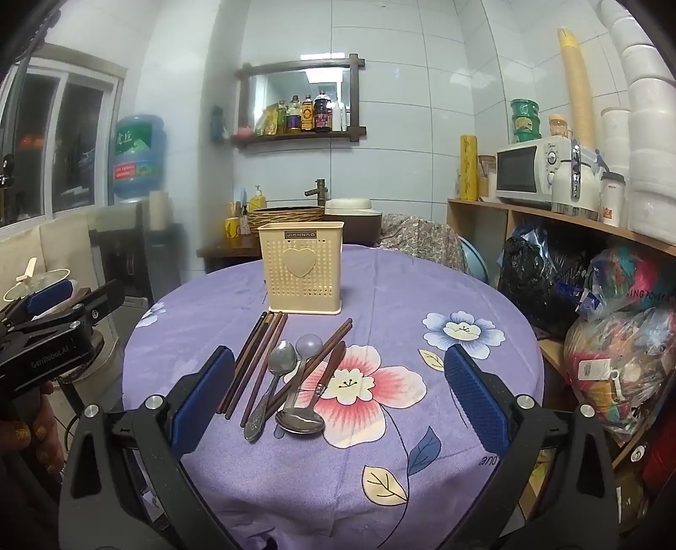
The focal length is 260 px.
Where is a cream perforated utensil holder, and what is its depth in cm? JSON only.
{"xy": [301, 253], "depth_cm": 41.3}
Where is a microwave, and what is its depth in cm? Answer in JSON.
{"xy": [527, 166], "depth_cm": 73.7}
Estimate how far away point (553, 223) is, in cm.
62.8
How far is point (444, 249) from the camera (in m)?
1.01
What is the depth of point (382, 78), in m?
1.19
